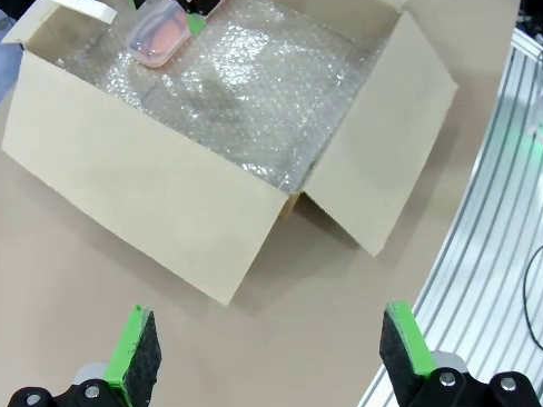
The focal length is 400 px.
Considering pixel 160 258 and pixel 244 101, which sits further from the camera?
pixel 244 101

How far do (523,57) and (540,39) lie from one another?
1341 millimetres

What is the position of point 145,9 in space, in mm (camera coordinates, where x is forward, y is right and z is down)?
(480, -167, -261)

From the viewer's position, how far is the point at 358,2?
42.9cm

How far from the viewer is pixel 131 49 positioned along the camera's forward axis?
0.45 m

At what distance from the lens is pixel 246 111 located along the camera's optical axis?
0.46m

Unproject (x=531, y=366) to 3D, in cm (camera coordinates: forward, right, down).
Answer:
(54.8, 44.6, 27.5)

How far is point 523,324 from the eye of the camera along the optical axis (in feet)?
1.86

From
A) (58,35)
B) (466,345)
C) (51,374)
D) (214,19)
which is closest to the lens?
(51,374)

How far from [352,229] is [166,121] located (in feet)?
0.80

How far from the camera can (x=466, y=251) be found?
23.69 inches

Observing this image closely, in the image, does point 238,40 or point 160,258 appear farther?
point 238,40

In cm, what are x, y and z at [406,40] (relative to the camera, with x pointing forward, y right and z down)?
(39.3, 14.6, -17.4)

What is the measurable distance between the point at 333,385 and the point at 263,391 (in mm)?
75

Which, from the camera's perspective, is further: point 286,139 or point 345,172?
point 286,139

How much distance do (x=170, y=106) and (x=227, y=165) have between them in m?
0.16

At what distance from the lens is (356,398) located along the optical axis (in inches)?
15.64

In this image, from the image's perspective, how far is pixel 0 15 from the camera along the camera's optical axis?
1586mm

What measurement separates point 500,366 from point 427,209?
33.4cm

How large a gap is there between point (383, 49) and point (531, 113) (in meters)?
0.50

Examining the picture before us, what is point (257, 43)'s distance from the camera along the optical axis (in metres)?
0.48

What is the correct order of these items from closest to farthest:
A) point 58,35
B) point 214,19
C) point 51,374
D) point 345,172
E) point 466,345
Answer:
point 345,172 → point 51,374 → point 58,35 → point 214,19 → point 466,345

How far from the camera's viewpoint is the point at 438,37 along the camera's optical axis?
1.688ft
